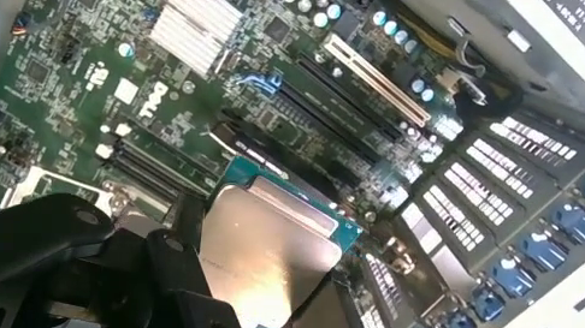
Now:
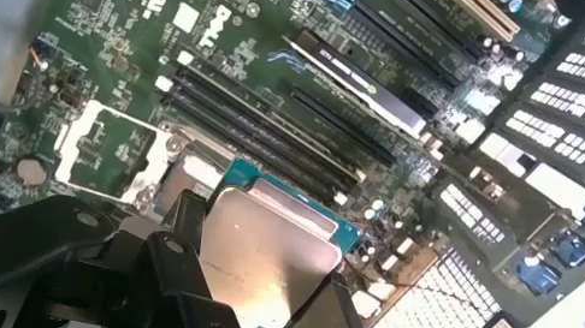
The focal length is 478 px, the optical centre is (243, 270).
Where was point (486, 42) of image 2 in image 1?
[402, 125]
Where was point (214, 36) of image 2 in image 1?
[153, 108]
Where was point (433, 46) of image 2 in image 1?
[357, 124]
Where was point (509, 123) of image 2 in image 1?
[426, 196]
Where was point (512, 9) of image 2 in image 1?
[424, 98]
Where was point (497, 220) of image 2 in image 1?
[403, 292]
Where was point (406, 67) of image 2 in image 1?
[332, 142]
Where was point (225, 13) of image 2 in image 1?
[162, 89]
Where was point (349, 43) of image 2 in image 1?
[278, 119]
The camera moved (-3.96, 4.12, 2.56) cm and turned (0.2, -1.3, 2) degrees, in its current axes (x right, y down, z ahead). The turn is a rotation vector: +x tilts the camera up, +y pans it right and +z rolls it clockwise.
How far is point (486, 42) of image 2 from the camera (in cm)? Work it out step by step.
Match in image 1: (402, 125)
Lens distortion: small
Without the rotation = (402, 125) rotated by (-0.2, 1.3, -2) degrees = (409, 120)
Disparity in y = 120 - 42 = 78 px
Pixels from centre = 120 - 270 = -150 px
Depth = (focal length * move down - pixels from centre * move ahead) / disparity = (478 * 4.12 - (-150) * 2.56) / 78 = (1969.36 - (-384)) / 78 = 2353.36 / 78 = 30.2 cm
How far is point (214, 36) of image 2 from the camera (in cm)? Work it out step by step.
Match in image 1: (153, 108)
Lens distortion: small
Without the rotation = (153, 108) rotated by (-0.2, 1.3, -2) degrees = (159, 114)
Disparity in y = 114 - 36 = 78 px
Pixels from centre = 114 - 270 = -156 px
Depth = (focal length * move down - pixels from centre * move ahead) / disparity = (478 * 4.12 - (-156) * 2.56) / 78 = (1969.36 - (-399.36)) / 78 = 2368.72 / 78 = 30.4 cm
